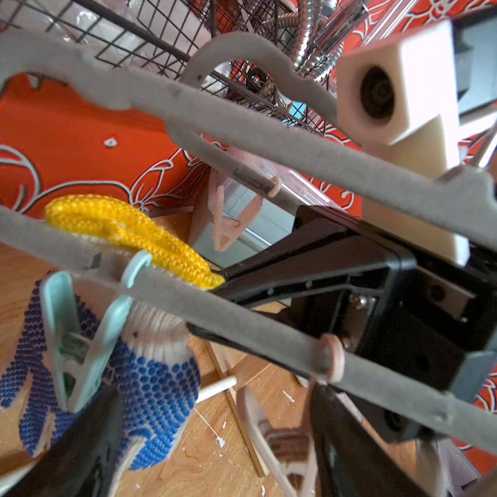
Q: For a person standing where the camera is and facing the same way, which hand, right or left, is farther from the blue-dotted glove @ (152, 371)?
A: right
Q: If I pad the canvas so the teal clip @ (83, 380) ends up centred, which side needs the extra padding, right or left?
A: left
